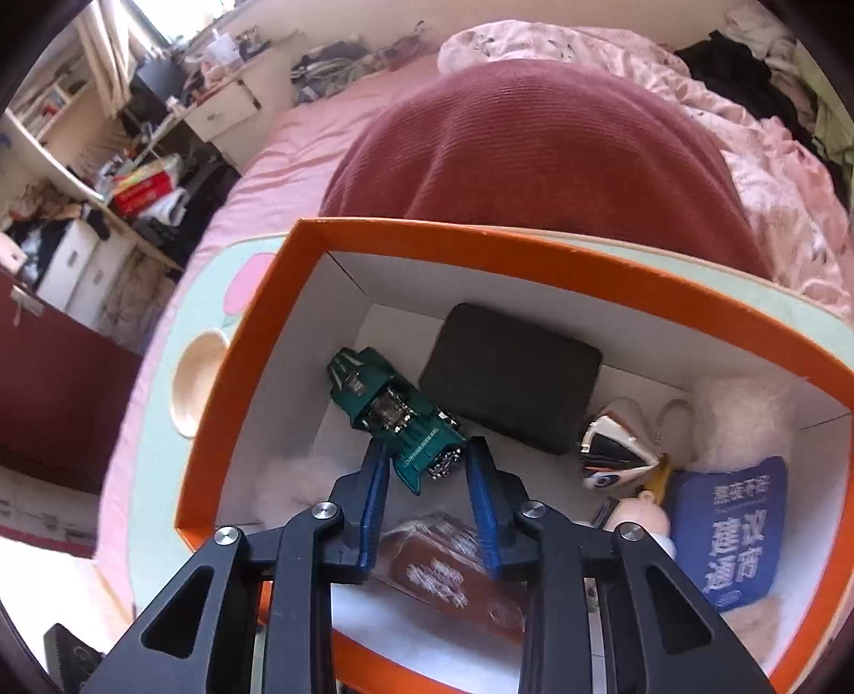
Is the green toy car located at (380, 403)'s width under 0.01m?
no
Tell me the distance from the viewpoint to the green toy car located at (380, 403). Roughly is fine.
5in
